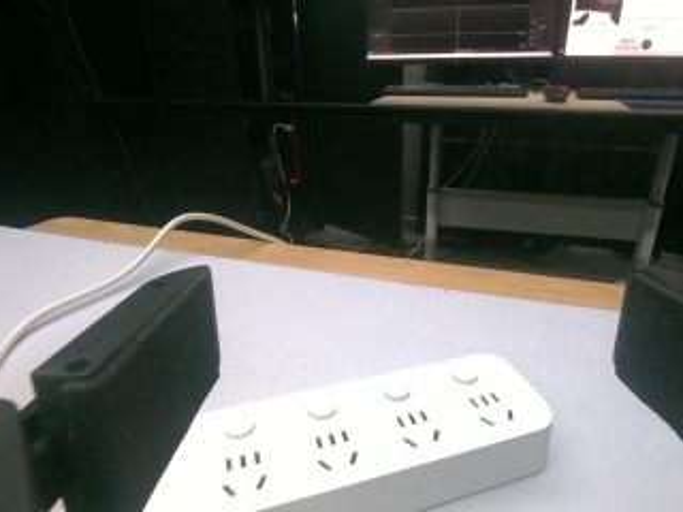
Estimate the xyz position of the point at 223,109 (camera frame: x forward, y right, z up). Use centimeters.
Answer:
(131.5, -32.9, 40.9)

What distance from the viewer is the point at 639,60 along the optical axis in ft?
4.693

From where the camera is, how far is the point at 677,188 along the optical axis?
1.926 m

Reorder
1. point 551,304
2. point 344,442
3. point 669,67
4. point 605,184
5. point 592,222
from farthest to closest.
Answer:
point 605,184
point 592,222
point 669,67
point 551,304
point 344,442

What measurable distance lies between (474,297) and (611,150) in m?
1.840

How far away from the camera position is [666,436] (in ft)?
0.837

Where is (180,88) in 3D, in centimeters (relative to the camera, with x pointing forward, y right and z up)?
(169.2, -57.5, 60.2)

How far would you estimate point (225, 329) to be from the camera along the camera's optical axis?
37.9 centimetres

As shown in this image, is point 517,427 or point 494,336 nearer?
point 517,427

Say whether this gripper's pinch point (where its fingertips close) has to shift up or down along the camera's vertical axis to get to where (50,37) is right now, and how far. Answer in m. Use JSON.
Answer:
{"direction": "up", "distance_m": 0.602}

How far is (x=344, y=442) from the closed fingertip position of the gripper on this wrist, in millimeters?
141

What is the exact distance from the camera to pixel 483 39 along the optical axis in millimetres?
1561

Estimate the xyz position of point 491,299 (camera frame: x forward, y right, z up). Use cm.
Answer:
(40.8, 13.5, -3.9)

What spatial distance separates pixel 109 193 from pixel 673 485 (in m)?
1.659

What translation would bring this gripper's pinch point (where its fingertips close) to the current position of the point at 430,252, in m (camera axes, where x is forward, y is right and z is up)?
(1.812, 0.357, 0.020)

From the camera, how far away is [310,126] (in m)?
2.300

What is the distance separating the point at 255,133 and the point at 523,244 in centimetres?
133.7

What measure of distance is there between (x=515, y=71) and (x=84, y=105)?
1412mm

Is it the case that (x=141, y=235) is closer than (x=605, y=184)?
Yes

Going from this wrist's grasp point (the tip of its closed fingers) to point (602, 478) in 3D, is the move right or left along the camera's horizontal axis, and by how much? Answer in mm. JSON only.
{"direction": "right", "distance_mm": 121}

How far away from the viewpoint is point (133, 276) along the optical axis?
0.479 metres

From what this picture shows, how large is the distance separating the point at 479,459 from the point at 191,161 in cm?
163.0

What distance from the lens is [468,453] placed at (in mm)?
217

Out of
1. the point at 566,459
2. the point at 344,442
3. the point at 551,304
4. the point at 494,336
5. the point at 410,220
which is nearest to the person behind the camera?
the point at 344,442

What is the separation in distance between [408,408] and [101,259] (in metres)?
0.412

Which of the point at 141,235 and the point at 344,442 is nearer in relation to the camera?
the point at 344,442

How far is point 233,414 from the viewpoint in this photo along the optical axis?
0.241m
